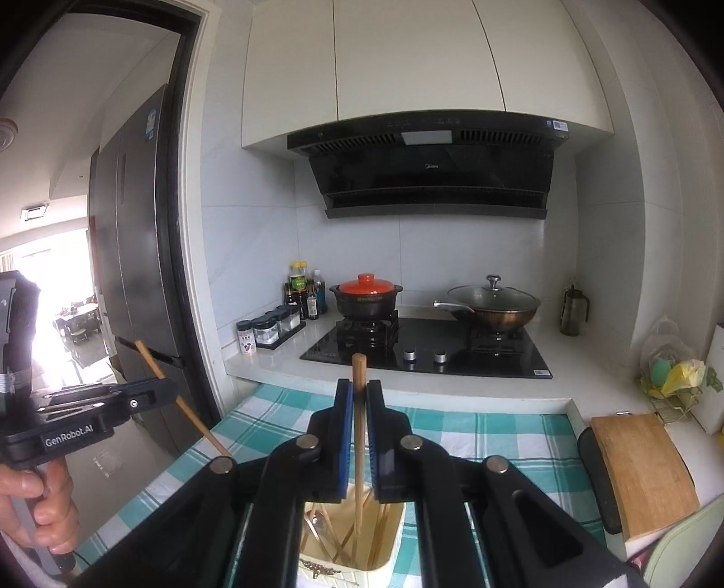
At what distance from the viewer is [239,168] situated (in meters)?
0.829

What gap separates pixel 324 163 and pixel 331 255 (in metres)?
0.437

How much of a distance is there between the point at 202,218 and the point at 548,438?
1095 millimetres

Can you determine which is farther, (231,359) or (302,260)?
(302,260)

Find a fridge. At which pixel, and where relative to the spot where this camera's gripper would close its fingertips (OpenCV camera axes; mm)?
(130, 271), offset (-944, -210, 733)

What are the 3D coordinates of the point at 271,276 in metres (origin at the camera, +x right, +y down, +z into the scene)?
(-0.350, -0.150, 1.094)

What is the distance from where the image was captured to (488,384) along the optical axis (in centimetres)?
63.9

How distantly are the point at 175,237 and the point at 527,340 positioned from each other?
46.80 inches

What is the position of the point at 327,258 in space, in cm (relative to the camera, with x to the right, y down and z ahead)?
(-13.5, -25.0, 125.2)

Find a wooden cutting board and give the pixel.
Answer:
(643, 466)

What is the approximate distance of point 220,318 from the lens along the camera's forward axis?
82.9 cm

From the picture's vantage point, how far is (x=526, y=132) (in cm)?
55.6

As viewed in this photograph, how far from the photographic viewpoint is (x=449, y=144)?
2.511 ft

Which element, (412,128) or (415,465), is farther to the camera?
(412,128)

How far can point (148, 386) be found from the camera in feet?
0.476

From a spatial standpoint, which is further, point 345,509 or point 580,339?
point 580,339

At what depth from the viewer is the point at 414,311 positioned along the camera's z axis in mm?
1178

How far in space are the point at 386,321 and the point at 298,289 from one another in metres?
0.435

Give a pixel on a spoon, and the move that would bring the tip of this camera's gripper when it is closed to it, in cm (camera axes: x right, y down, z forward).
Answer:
[316,525], offset (-6.1, 27.6, 18.9)

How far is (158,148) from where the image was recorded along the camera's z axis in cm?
62.8
